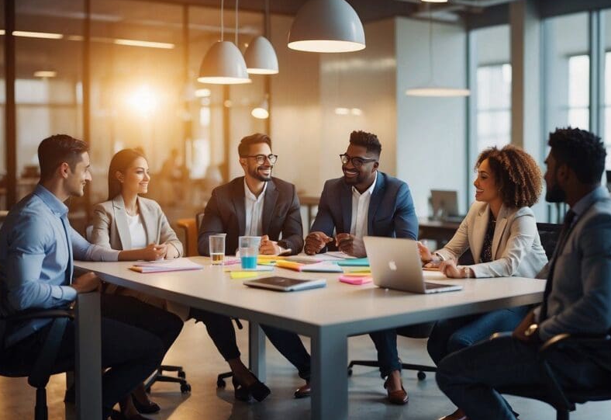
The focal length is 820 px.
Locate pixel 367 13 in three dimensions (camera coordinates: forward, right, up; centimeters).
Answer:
(1062, 80, 255)

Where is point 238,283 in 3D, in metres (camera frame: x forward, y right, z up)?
(3.38, -0.28, -0.30)

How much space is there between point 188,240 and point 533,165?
3.07m

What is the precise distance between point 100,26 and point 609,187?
590 centimetres

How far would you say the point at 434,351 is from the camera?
148 inches

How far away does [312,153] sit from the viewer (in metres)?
10.5

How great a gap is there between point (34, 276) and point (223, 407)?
4.89ft

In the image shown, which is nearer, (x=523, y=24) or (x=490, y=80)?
(x=523, y=24)

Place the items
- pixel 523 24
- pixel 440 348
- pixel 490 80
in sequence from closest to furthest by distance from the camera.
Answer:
pixel 440 348
pixel 523 24
pixel 490 80

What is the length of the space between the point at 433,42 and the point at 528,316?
844 cm

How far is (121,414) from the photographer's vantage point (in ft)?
13.5

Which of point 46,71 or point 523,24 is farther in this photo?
point 523,24

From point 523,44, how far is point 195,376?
707 cm

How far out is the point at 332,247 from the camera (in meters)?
4.75

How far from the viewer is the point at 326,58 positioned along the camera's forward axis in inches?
412

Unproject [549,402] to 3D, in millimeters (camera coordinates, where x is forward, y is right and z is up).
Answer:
(2778, 835, -658)

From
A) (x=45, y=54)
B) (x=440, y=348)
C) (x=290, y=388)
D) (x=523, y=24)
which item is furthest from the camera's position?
(x=523, y=24)

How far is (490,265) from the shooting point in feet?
11.5

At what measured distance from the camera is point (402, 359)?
5332 mm

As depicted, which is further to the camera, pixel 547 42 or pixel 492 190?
pixel 547 42

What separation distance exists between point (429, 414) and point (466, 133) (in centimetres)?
767

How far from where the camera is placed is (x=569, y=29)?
1075 cm

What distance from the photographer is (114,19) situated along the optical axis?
8.84 meters
